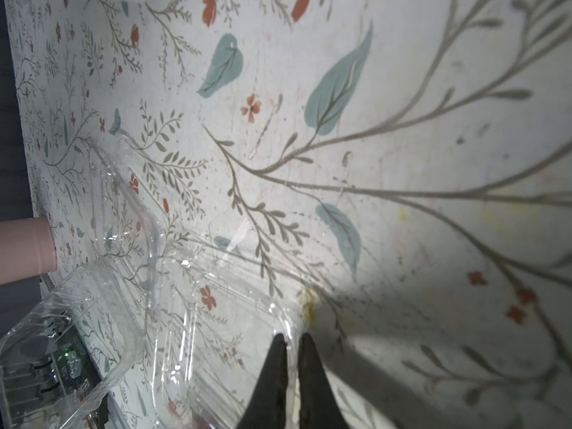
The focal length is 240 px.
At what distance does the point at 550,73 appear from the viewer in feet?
0.161

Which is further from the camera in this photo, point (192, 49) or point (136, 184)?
point (136, 184)

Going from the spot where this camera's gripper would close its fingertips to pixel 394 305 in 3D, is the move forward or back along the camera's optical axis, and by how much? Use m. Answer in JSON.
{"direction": "back", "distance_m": 0.019}

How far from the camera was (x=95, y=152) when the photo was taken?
0.230 m

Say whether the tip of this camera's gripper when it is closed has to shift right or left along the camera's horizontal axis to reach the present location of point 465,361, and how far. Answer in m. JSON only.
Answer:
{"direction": "right", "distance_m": 0.047}

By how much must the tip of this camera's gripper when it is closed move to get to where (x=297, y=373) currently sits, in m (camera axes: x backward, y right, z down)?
(0.023, -0.001, -0.004)

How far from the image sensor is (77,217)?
0.980ft

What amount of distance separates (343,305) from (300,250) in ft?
0.083

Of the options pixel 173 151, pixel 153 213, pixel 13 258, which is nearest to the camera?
pixel 173 151

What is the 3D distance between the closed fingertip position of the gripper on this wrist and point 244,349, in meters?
0.047

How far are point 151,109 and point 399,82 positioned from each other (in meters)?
0.150

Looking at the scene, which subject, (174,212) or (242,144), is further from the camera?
(174,212)

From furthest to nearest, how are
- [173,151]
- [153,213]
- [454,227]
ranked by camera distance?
[153,213] → [173,151] → [454,227]

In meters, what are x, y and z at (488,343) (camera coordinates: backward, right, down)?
(-0.063, 0.054, 0.032)

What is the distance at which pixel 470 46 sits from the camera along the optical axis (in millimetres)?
56

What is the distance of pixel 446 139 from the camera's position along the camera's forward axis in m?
0.062

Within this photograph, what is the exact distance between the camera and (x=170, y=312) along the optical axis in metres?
0.179

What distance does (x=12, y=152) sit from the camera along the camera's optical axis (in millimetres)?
459

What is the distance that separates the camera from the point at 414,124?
0.066 meters

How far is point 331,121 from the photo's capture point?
0.267 feet

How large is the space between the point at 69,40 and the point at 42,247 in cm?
31.6

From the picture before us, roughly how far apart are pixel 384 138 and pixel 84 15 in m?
0.268

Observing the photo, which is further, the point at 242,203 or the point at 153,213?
the point at 153,213

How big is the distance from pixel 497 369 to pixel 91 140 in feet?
1.014

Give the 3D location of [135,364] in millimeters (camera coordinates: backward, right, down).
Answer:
(-242, -146, 136)

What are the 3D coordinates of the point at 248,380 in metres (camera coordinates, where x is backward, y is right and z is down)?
(-0.132, -0.020, 0.083)

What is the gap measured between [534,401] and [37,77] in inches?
20.46
